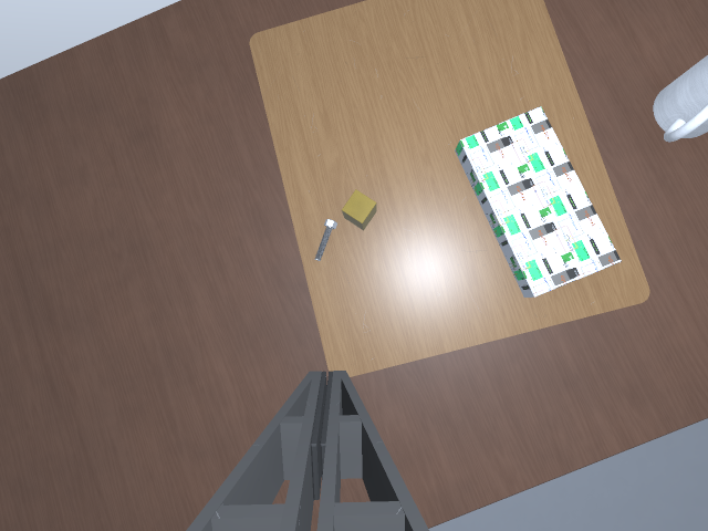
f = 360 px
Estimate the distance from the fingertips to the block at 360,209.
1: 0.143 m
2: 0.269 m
2
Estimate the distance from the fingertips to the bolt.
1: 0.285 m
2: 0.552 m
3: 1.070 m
1
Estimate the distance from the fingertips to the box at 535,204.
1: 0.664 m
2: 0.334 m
2
